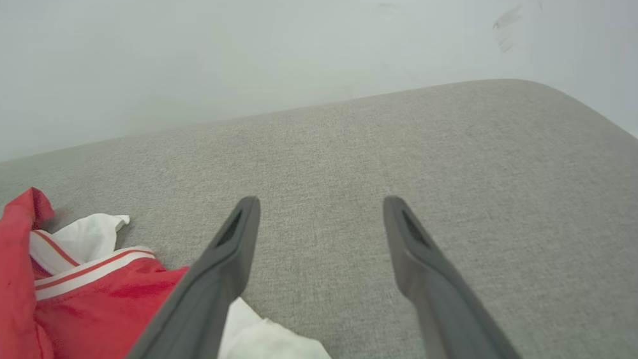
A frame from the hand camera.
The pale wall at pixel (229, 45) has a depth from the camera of fifty-two centimetres.
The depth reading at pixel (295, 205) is twenty-five centimetres.
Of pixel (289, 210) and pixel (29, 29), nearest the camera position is pixel (289, 210).
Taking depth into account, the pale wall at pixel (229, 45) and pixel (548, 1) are fifty-three centimetres apart.
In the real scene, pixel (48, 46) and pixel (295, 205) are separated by fifty-six centimetres, point to point.
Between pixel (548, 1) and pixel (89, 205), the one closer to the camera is pixel (89, 205).
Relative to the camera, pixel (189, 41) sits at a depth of fifty-one centimetres.
